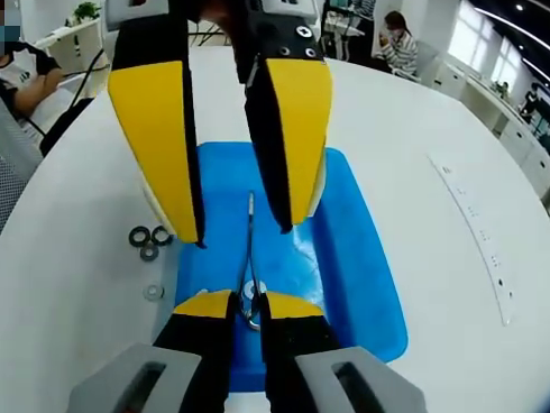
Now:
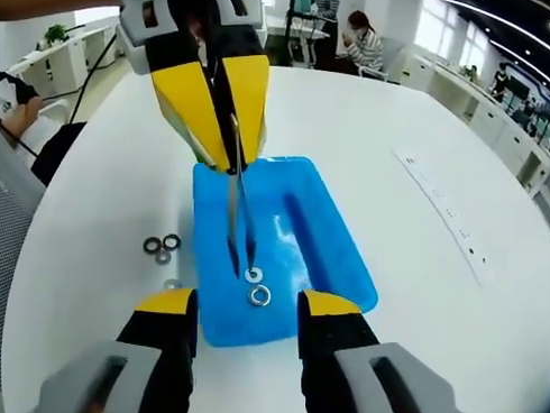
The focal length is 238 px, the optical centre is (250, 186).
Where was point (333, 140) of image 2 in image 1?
[367, 137]
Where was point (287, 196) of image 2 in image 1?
hidden
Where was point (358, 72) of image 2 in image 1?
[392, 74]
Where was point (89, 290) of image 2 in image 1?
[64, 279]
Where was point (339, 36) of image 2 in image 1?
[375, 35]
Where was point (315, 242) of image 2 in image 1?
[338, 257]
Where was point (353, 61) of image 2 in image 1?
[387, 62]
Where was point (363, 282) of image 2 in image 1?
[393, 317]
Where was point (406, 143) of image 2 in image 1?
[443, 150]
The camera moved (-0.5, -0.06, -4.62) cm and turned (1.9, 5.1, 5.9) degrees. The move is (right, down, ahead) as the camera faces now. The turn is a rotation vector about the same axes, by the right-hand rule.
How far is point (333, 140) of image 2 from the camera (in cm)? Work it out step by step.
In image 1: (367, 137)
Lens distortion: too large to triangulate
Depth ≈ 38.3 cm
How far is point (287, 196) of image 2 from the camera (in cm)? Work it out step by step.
In image 1: hidden, so can't triangulate
Depth ≈ 27.1 cm
